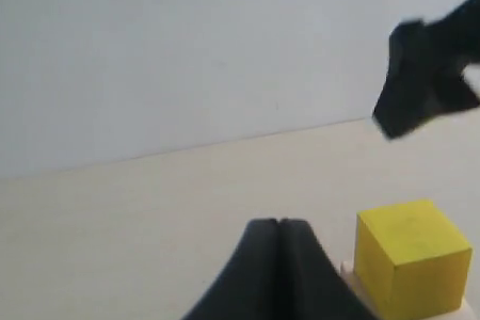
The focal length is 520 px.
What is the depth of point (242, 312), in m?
0.078
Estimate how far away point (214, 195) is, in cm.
64.9
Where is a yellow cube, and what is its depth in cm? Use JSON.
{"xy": [413, 256], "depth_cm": 36.5}
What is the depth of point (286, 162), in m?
0.716
